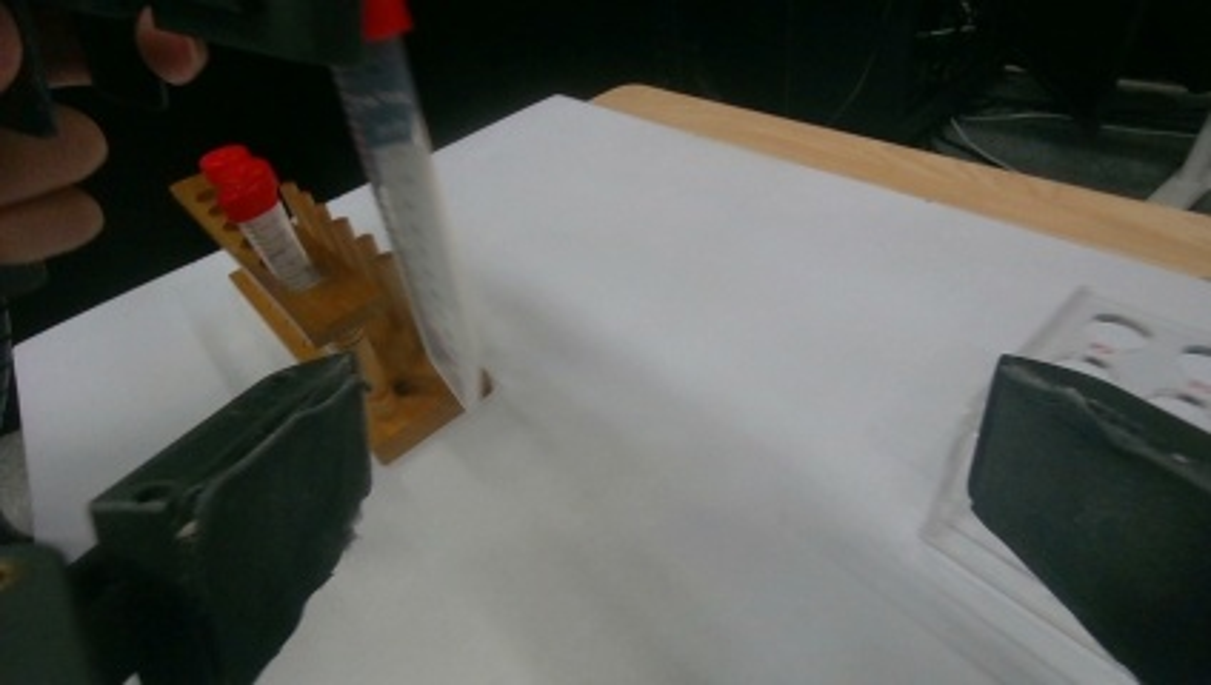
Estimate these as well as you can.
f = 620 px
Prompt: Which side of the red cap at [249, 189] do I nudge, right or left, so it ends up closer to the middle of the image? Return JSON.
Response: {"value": "left"}

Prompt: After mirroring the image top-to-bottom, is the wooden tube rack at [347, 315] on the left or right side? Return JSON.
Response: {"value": "left"}

